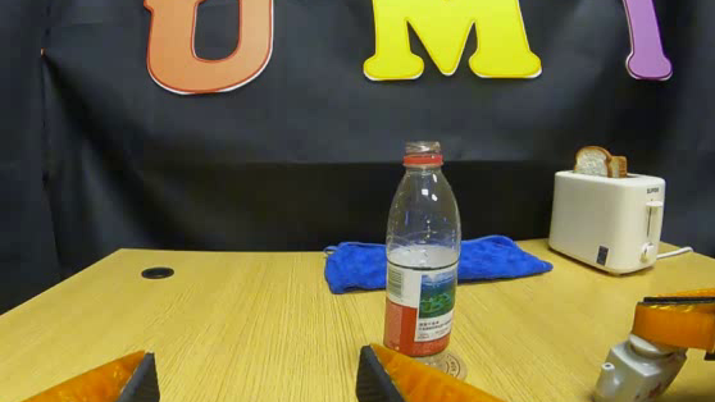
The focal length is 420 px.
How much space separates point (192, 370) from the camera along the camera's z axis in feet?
1.01

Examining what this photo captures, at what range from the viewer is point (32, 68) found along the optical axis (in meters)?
0.62

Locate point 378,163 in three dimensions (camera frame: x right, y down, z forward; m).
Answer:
(0.037, -0.072, 0.691)

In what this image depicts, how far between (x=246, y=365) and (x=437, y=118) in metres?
0.54

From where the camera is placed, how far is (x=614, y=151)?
2.438ft

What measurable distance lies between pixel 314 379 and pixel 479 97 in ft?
1.92

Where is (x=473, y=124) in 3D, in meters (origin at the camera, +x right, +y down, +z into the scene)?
(0.209, -0.148, 0.691)

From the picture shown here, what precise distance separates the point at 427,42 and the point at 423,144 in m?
0.46

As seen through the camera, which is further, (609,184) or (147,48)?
(147,48)

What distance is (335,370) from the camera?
0.33 meters

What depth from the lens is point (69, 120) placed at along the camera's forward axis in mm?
683

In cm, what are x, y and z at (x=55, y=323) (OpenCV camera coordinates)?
(-32.7, 16.3, 34.7)

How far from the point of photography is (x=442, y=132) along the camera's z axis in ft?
2.26

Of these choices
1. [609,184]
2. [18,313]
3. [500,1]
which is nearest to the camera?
[18,313]

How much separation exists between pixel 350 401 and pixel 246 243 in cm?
49.9

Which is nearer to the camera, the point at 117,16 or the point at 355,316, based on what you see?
the point at 355,316

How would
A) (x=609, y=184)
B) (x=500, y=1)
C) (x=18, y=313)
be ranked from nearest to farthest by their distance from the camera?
1. (x=18, y=313)
2. (x=609, y=184)
3. (x=500, y=1)

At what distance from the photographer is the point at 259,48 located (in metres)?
0.69

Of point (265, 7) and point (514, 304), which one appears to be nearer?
point (514, 304)

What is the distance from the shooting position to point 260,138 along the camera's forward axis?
2.268 feet

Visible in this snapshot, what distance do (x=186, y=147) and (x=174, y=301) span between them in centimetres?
35.3

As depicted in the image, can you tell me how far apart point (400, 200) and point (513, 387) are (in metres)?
0.20

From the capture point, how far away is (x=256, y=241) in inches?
28.80
